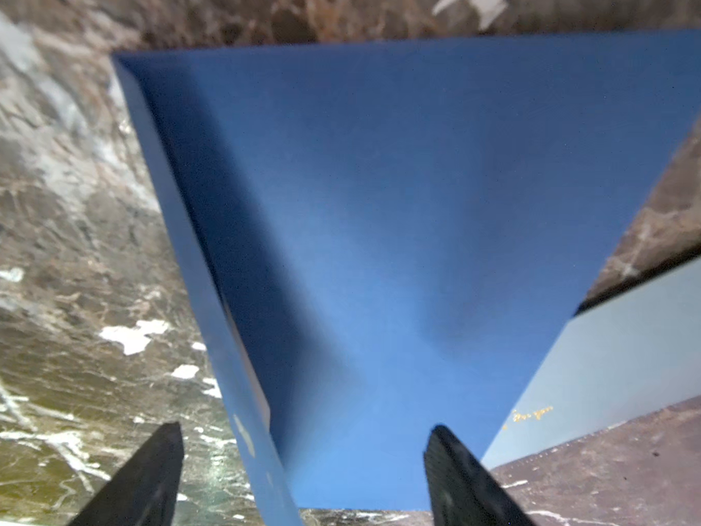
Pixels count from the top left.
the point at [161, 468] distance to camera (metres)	0.075
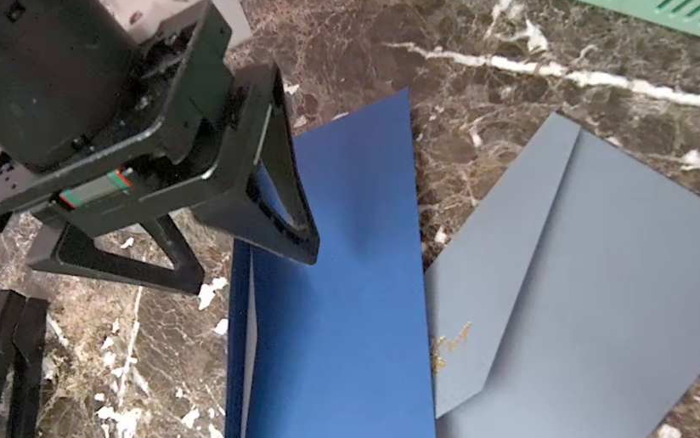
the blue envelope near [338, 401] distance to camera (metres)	0.257
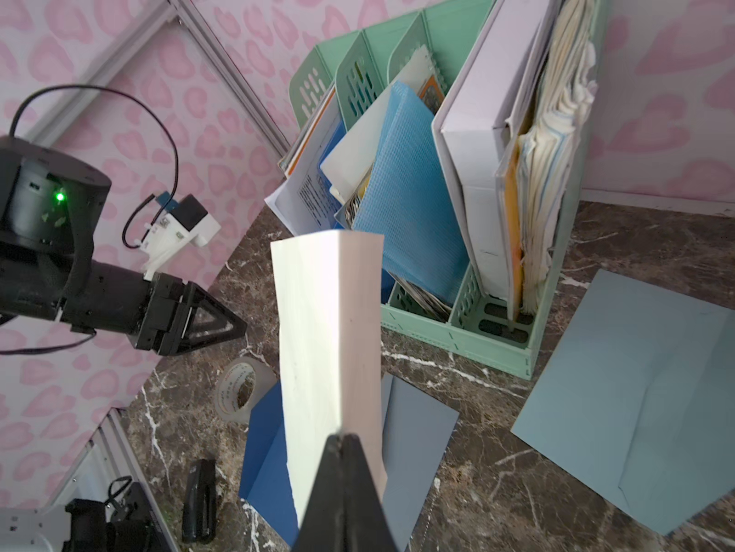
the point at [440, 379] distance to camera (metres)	0.425
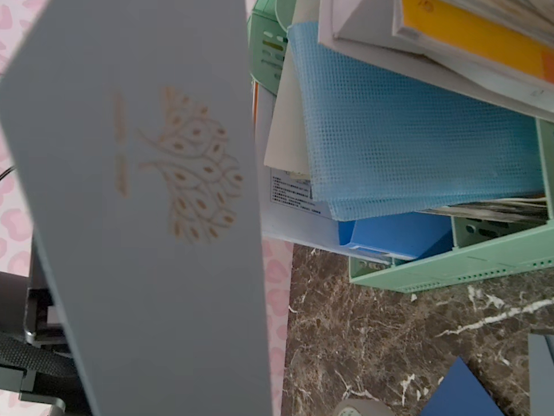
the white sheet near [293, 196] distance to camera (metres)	0.408
